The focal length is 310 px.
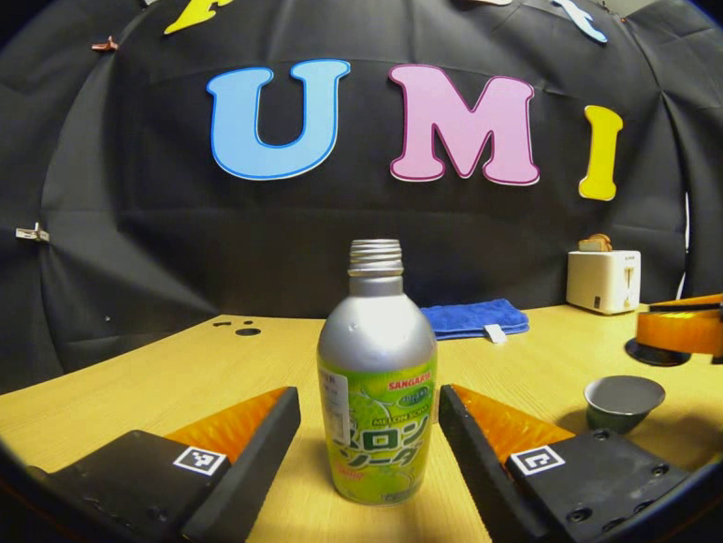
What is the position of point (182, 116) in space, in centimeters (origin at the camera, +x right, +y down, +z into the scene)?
(-41.1, -38.8, 50.2)

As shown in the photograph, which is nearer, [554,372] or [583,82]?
[554,372]

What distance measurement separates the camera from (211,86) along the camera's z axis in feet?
1.595

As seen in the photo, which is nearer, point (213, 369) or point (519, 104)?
point (213, 369)

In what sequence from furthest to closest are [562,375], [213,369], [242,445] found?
[213,369] > [562,375] > [242,445]

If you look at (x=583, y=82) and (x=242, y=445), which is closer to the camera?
(x=242, y=445)

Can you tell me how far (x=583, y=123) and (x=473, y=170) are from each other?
0.385 metres

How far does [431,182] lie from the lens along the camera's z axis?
0.570 metres

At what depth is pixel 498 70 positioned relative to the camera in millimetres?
481

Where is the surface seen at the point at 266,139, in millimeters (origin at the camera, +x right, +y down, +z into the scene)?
(-197, -302, 531)

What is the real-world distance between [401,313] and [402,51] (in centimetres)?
65.1

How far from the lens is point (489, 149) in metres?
0.541

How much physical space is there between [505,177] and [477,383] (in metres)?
0.476

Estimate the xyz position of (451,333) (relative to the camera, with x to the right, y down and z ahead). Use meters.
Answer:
(0.169, 0.136, 0.539)

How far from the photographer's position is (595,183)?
57.0 cm

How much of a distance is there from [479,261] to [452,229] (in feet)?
0.357

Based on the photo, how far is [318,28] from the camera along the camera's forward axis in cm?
45.2

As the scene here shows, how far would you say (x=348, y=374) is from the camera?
132mm

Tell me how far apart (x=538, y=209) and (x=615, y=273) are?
26.2 centimetres

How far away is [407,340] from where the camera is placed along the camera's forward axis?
0.135 m

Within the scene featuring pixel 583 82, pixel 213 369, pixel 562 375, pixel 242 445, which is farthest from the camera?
pixel 583 82

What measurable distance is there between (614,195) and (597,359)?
1.868 ft

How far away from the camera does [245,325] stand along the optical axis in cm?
61.6
